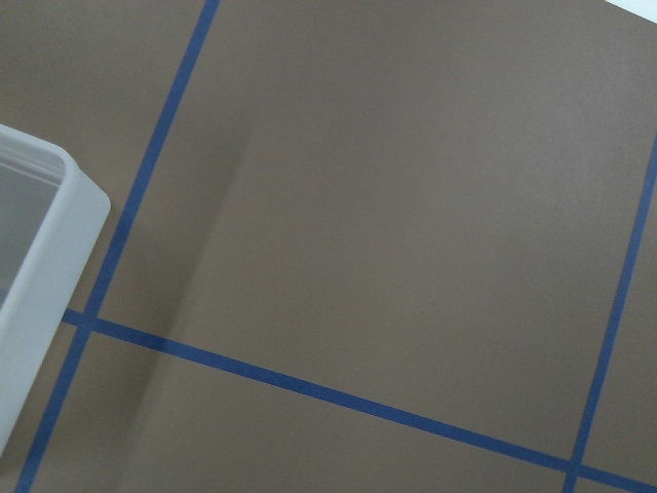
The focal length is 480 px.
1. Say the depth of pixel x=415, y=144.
The depth is 385 mm.
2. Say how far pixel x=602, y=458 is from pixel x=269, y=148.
370 mm
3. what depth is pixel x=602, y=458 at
I'd estimate 392 mm.
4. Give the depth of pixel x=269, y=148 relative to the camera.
Depth: 368 mm.
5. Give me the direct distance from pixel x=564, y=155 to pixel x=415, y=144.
Looks like 131 mm.
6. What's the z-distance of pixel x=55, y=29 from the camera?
Around 350 mm.
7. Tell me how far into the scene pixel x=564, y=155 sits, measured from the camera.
Estimated at 404 mm.
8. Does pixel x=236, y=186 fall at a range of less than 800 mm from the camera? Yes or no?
yes
